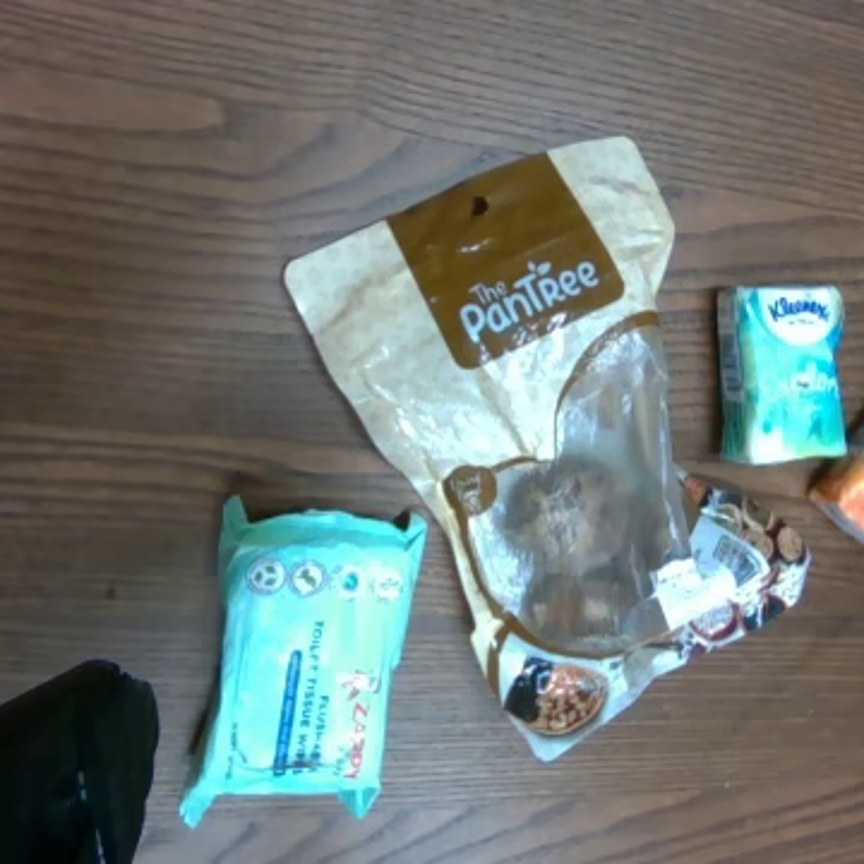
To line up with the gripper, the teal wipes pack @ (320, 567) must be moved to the right in this image.
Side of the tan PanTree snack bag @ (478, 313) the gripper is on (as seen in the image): right
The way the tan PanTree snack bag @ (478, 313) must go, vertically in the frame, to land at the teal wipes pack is down.
